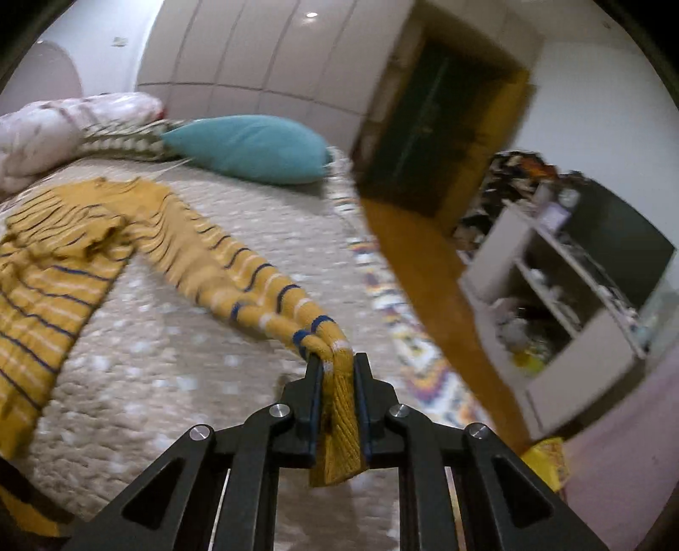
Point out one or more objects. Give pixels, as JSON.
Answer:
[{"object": "cuff", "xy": [338, 416]}]

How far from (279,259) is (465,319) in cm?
137.5

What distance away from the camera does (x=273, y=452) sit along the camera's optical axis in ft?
0.21

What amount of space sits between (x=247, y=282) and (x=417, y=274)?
1572mm

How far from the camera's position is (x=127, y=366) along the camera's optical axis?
17.1 centimetres

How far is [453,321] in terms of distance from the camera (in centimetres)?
135.2

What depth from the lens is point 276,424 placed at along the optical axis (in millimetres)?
72

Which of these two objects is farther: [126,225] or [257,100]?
[257,100]

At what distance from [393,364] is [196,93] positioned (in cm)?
245.2

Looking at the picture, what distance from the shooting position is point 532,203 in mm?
1227

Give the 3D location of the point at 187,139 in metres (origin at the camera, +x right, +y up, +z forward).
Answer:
(-0.340, 0.351, 0.453)

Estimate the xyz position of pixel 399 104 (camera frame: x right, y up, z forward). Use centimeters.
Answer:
(65.6, 193.2, 211.8)

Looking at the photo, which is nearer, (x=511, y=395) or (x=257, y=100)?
(x=511, y=395)

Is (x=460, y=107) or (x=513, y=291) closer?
(x=513, y=291)

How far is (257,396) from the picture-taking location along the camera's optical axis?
0.657 feet

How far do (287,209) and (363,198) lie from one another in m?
2.24

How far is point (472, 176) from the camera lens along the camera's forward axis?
2065mm

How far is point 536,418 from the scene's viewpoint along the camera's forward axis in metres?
0.83
